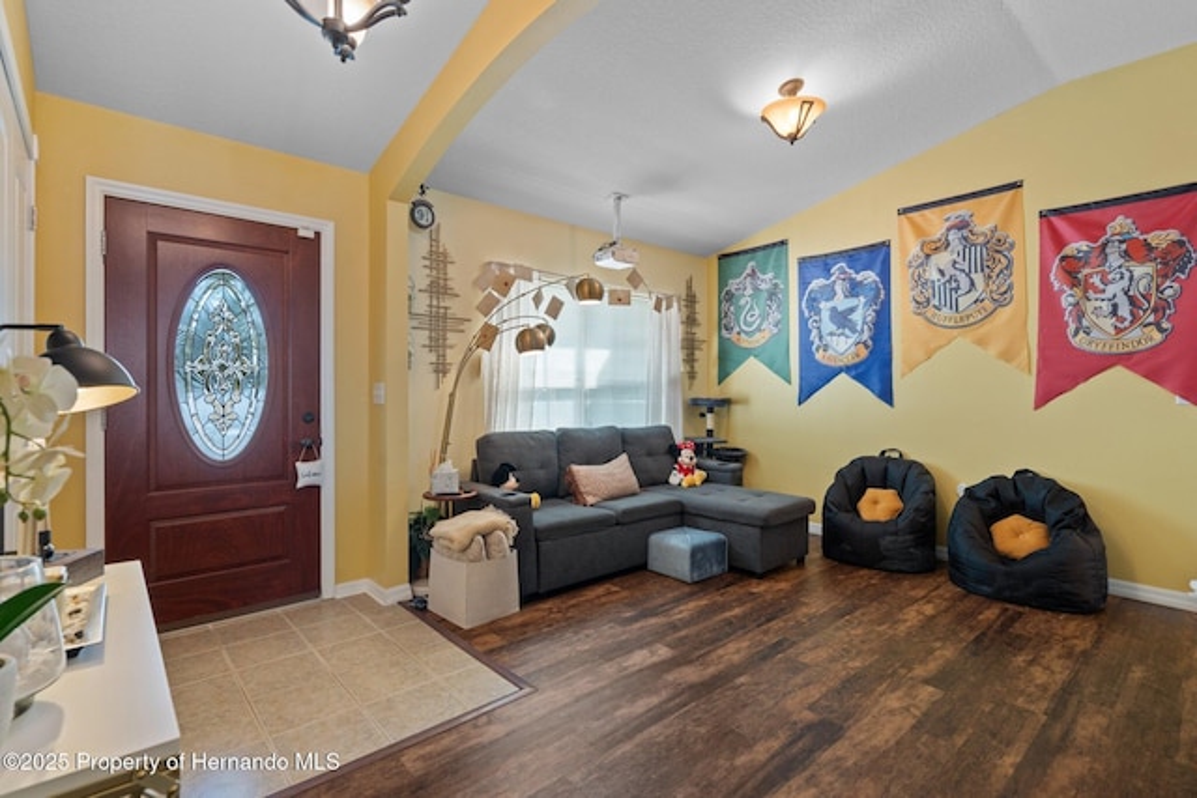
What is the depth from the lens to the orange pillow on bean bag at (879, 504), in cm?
425.0
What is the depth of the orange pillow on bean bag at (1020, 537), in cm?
363.3
